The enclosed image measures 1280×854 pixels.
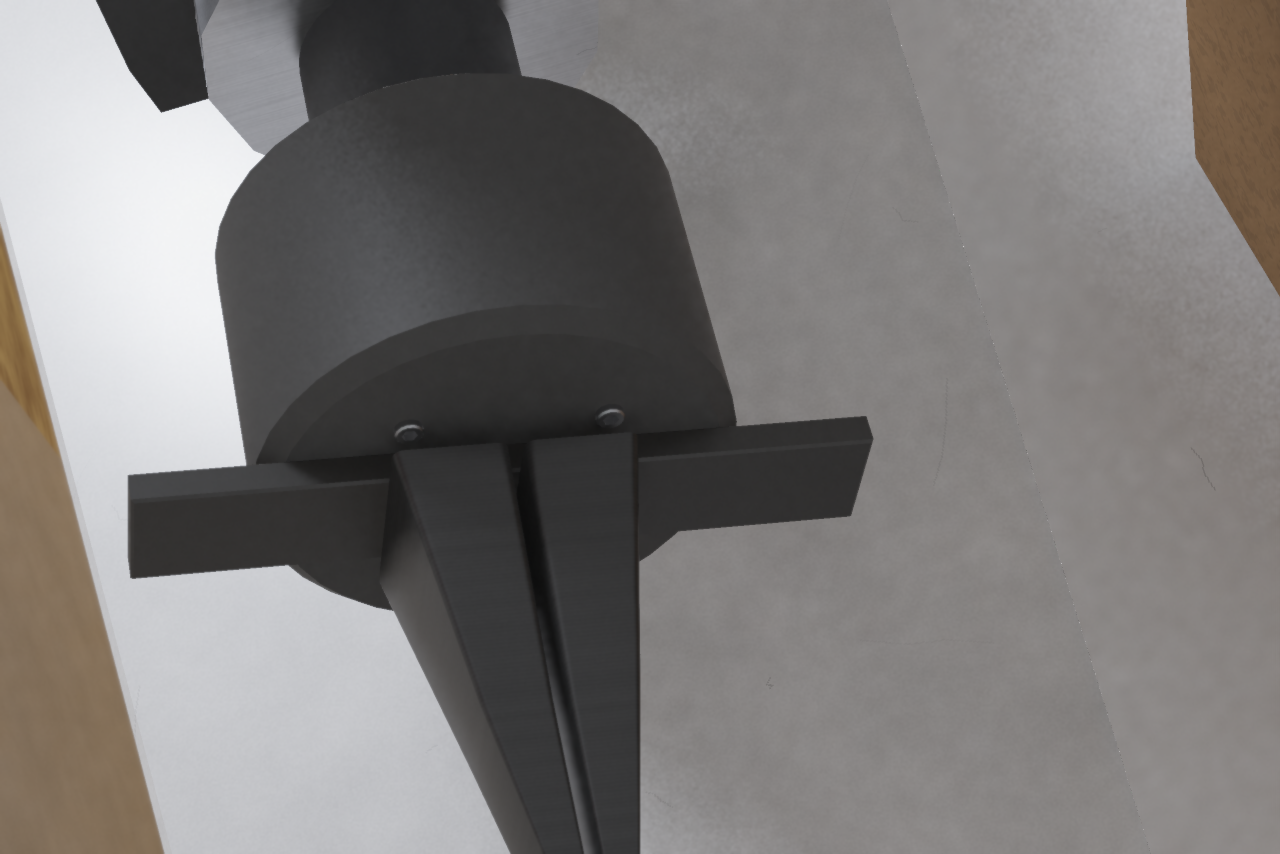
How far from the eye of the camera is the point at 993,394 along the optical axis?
0.690 meters

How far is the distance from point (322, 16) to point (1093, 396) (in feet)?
0.652

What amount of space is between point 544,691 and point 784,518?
0.235 ft

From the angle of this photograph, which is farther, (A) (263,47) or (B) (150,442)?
(B) (150,442)

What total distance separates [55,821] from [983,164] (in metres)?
0.794

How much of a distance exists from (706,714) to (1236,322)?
5.67 inches

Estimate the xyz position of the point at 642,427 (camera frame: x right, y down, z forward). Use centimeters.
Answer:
(0.0, 0.0, 53.2)

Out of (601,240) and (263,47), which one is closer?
(601,240)

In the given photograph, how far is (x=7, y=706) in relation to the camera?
4.558 feet

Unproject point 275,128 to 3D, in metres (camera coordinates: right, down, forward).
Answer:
(-0.071, -0.058, 0.611)

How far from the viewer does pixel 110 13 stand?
609 mm

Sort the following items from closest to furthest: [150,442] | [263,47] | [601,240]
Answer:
1. [601,240]
2. [263,47]
3. [150,442]

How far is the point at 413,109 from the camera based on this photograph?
0.532m

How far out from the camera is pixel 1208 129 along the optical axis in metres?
0.684

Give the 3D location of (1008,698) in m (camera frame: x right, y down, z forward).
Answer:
(0.077, 0.056, 0.656)

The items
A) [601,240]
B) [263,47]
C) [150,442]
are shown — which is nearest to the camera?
[601,240]

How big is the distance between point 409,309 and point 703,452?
58mm

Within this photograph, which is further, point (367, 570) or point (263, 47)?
point (263, 47)

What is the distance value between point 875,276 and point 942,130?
40 millimetres

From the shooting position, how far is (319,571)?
54.5cm

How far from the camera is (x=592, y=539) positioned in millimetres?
512

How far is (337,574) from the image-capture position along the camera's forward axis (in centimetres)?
54.7

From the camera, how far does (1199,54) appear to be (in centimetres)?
66.4
